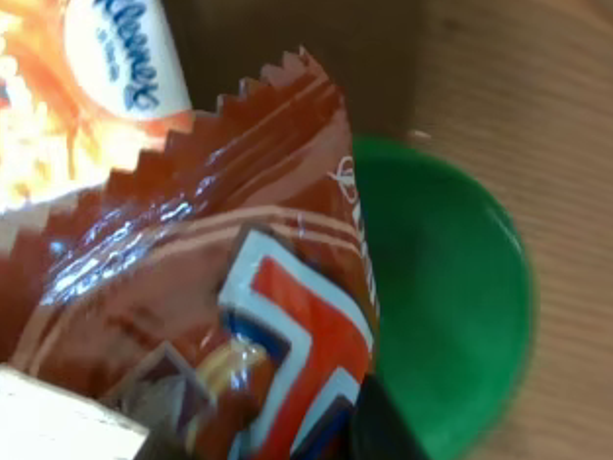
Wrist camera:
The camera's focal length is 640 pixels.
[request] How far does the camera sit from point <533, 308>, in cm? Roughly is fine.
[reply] roughly 22cm
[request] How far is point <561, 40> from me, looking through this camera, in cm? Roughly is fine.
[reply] roughly 21cm
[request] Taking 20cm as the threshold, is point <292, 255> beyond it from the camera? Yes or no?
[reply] no
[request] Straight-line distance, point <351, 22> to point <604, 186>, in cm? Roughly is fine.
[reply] roughly 11cm
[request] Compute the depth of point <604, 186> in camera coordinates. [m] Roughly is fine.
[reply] roughly 0.22m
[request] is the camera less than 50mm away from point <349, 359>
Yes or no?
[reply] no
